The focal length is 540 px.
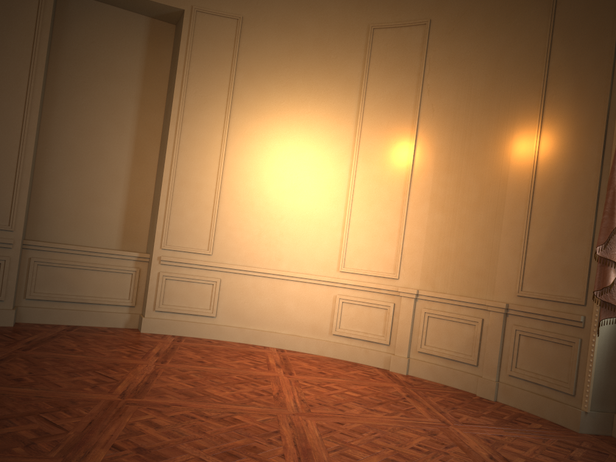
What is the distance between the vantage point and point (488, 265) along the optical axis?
5.04m

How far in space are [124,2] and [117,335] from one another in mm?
3786

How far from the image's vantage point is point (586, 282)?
4.12m

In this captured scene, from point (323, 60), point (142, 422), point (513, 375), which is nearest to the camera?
point (142, 422)

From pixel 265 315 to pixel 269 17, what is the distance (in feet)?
11.4

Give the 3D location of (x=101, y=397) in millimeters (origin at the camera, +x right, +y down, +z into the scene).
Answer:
(-1338, 1082, 3518)

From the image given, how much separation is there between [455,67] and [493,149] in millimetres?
1043

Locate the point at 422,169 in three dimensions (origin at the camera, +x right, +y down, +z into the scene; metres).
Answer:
(1.21, -0.65, 5.71)

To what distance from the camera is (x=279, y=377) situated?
4684mm

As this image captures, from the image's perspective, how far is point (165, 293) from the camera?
6254 mm

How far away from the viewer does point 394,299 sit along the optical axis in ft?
18.8

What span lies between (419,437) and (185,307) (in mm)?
3607

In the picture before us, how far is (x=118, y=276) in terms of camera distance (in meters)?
6.33

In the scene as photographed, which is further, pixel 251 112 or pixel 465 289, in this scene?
pixel 251 112

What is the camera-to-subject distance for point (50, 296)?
6.02 metres

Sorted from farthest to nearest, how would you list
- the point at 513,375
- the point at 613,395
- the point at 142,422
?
1. the point at 513,375
2. the point at 613,395
3. the point at 142,422

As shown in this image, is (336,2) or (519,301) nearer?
(519,301)

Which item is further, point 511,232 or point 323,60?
point 323,60

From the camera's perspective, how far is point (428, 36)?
584 centimetres

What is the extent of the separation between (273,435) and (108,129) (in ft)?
15.3

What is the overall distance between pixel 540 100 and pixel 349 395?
10.2 feet

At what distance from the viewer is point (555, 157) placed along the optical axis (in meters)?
4.62

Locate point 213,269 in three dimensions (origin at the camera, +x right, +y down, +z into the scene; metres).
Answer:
(-1.10, 0.46, 6.33)
